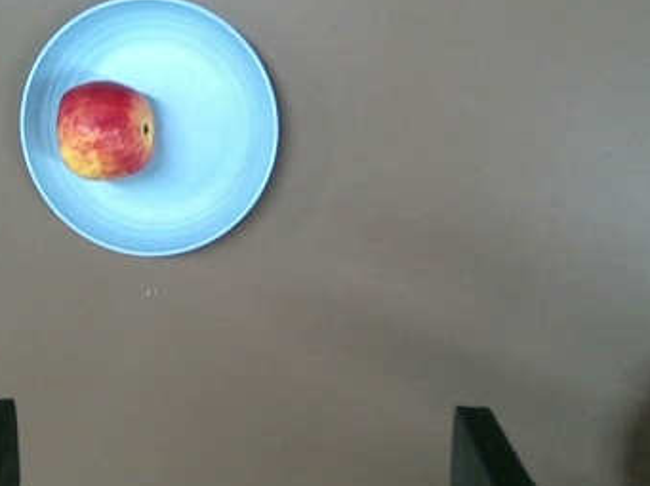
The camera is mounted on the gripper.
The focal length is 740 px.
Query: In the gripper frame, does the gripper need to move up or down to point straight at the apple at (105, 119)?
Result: up
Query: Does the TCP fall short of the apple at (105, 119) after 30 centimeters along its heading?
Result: yes
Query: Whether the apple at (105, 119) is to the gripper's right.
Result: no
